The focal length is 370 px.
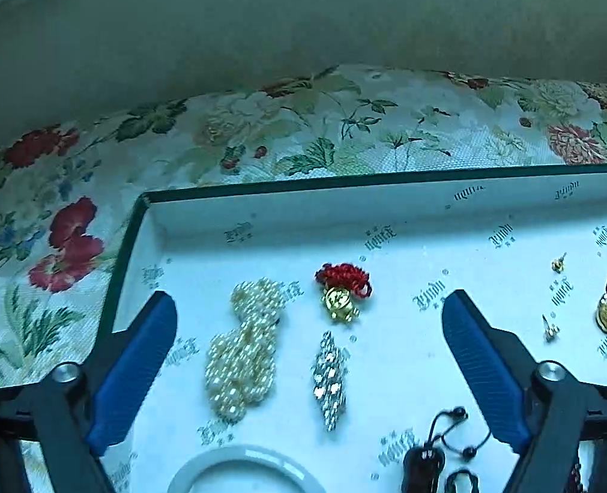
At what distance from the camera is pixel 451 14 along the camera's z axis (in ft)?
1.03

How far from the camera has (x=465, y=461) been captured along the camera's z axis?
128 millimetres

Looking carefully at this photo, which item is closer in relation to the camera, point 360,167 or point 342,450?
point 342,450

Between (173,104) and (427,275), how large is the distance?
0.28 meters

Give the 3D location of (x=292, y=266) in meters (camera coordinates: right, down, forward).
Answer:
(-0.006, 0.010, 0.192)

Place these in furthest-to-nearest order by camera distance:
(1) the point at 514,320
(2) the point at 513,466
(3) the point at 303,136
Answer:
(3) the point at 303,136 > (1) the point at 514,320 > (2) the point at 513,466

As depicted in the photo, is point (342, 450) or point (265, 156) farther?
point (265, 156)

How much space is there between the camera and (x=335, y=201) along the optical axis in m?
0.19

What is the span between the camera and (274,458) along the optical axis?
13.2 cm

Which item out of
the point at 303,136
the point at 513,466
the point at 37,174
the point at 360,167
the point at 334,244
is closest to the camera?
the point at 513,466

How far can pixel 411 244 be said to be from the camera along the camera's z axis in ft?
0.63

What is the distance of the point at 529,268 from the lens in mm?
176

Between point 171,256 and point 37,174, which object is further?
point 37,174

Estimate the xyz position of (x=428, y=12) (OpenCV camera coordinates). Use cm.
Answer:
(13.1, -23.9, 31.3)

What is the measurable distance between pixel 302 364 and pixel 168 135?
23.1cm

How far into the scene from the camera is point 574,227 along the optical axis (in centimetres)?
18.5

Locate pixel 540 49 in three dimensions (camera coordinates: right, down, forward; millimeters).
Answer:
(296, -234, 341)

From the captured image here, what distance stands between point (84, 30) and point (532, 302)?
1.447ft

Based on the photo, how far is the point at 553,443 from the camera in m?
0.05

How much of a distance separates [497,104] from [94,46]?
0.40 metres

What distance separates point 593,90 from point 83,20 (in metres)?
0.57

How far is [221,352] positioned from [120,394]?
0.09 metres

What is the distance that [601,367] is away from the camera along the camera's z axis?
0.14m
